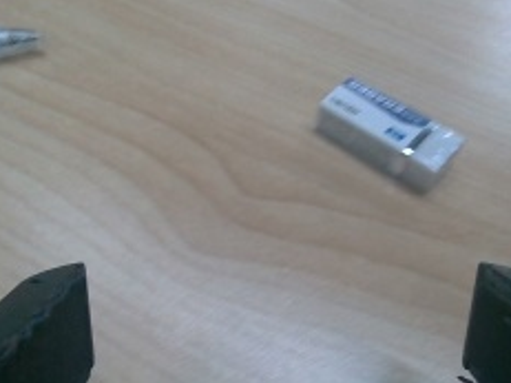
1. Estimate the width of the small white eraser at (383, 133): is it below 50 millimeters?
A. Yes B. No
A
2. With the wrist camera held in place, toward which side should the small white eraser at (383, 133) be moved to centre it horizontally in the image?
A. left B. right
A
